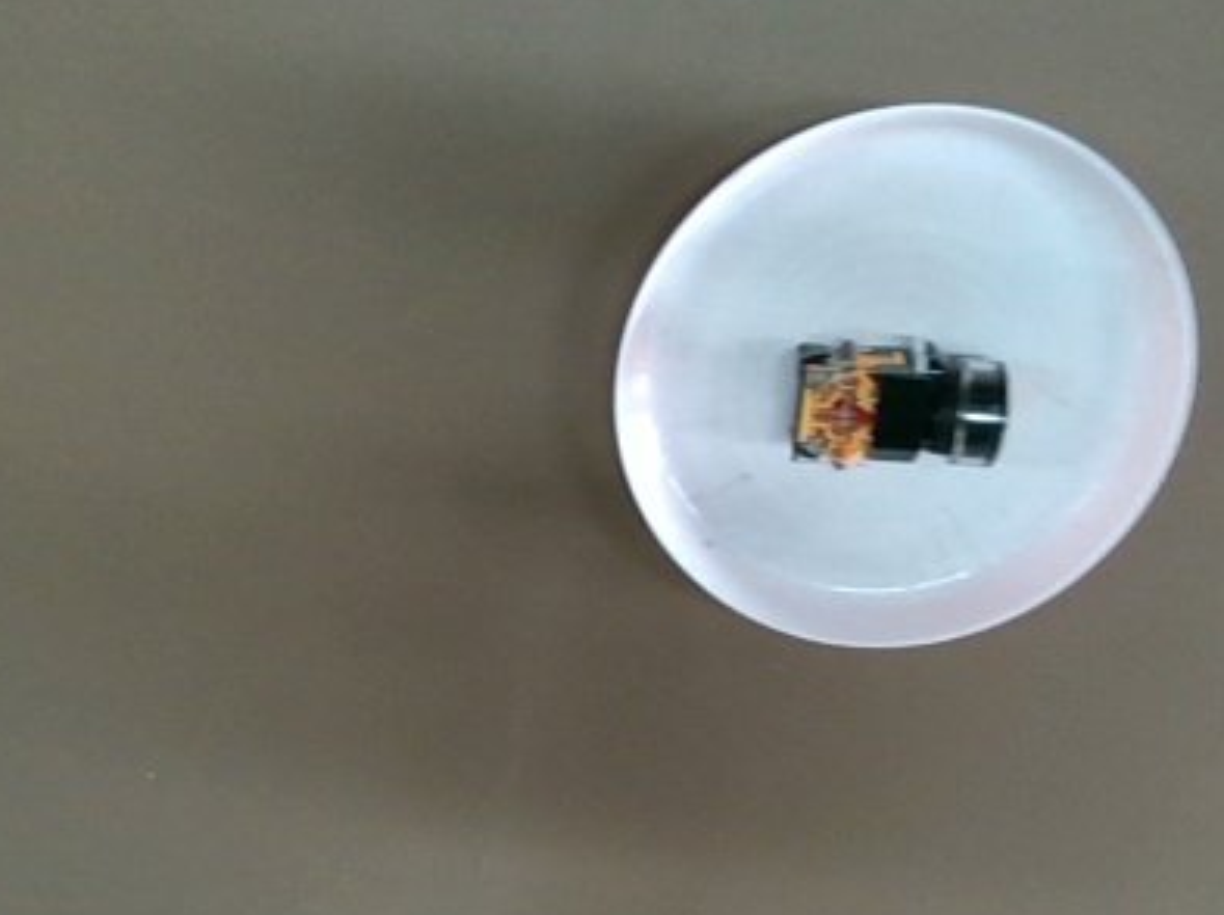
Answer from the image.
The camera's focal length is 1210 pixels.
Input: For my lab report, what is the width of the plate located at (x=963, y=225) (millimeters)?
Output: Around 185 mm
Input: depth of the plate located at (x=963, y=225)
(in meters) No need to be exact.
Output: Around 0.38 m
